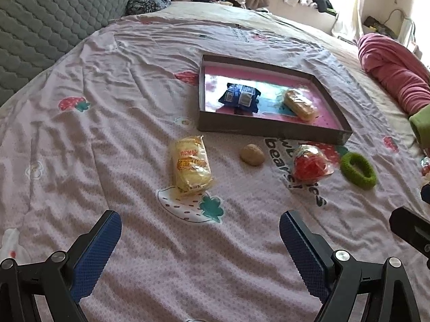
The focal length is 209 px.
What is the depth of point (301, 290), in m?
0.17
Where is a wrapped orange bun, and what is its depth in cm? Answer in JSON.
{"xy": [300, 105], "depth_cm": 36.7}
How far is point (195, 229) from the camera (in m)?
0.21
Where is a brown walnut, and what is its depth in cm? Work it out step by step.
Position in the image: (252, 154)
Opposite edges: (242, 148), (262, 163)
Size in pixels = sqrt((262 - 242)^2 + (163 - 148)^2) = 25 px
Real size ≈ 3.7 cm
Distance = focal length * real size / size in pixels = 209 * 3.7 / 25 = 30.9 cm
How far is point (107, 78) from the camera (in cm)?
40.5
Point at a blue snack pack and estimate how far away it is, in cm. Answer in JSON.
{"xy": [239, 97], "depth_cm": 36.0}
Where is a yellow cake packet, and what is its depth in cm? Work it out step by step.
Position in the image: (190, 165)
Opposite edges: (173, 168), (208, 161)
Size in pixels = sqrt((208 - 173)^2 + (168 - 161)^2) = 36 px
Real size ≈ 4.4 cm
Distance = focal length * real size / size in pixels = 209 * 4.4 / 36 = 25.5 cm
